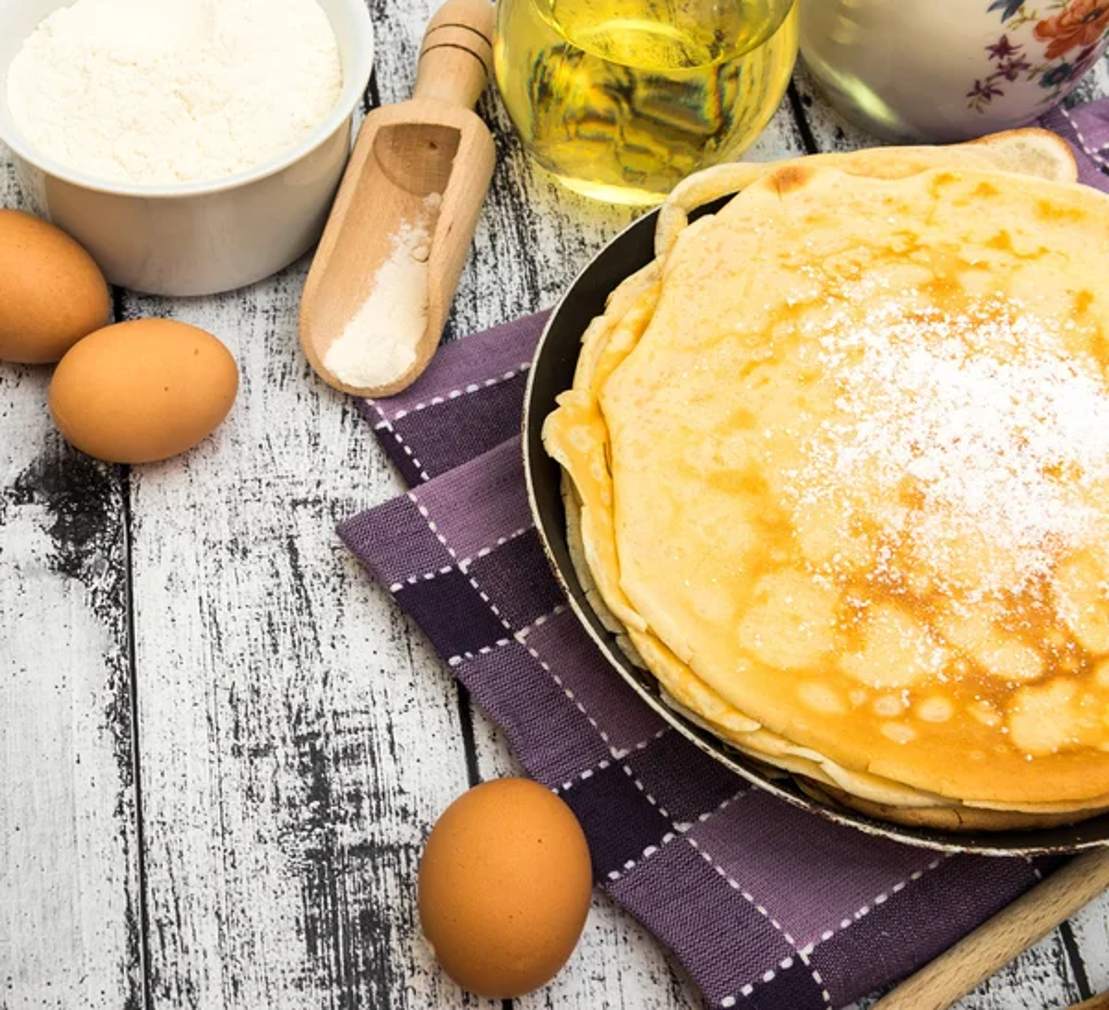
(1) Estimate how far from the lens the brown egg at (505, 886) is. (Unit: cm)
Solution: Somewhere near 52.0 cm.
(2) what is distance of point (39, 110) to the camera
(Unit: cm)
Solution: Depth: 60.5 cm.
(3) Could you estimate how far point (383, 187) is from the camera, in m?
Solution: It's roughly 0.655 m from the lens.
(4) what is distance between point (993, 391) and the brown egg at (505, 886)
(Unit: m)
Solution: About 0.195 m apart.
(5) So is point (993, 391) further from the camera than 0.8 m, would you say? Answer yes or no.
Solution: no
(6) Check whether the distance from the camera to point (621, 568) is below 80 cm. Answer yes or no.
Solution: yes
